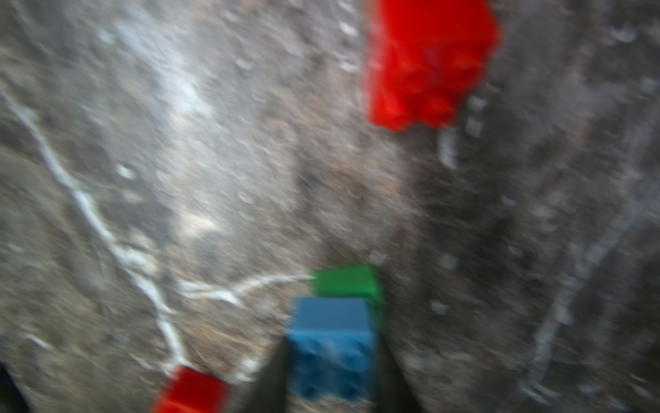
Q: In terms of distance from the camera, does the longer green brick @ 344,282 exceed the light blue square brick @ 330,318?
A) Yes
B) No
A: A
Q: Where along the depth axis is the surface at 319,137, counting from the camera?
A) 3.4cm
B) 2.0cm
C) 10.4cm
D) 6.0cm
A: C
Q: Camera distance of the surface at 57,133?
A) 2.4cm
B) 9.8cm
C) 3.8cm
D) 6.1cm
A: B
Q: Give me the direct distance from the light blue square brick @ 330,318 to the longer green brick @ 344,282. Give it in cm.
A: 2.3cm.
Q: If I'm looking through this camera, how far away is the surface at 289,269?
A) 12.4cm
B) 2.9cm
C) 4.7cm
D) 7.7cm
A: A
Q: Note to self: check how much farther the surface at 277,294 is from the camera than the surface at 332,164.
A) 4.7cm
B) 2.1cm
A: B
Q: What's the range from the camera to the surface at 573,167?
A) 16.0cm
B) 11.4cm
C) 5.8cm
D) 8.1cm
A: B
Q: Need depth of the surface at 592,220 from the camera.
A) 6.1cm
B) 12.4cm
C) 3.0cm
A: B
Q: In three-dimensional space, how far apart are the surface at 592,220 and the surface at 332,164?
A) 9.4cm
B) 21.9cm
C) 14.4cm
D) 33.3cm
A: C
